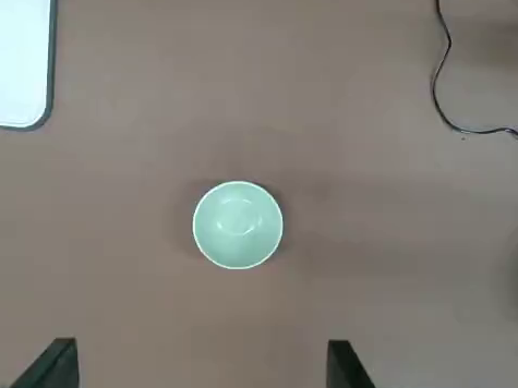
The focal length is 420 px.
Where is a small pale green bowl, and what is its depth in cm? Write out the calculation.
Pixel: (239, 220)
Edges: (193, 225), (282, 225)
Size in the image = 282 - 193 = 89 px
Real size ≈ 12.2 cm
Depth = focal length * real size / size in the image = 420 * 12.2 / 89 = 57.6 cm
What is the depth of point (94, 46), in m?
0.580
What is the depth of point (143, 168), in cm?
60.7
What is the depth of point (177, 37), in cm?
57.8
